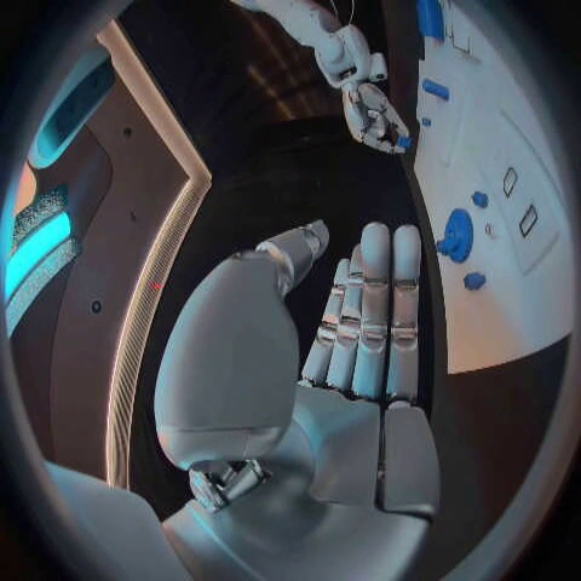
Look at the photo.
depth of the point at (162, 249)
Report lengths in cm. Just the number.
102.4
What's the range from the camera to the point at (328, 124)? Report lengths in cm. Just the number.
103.8
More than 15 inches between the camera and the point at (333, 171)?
yes
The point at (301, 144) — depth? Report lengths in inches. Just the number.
42.0
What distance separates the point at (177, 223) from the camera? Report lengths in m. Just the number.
1.150
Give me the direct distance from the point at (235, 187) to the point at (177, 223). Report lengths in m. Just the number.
0.557
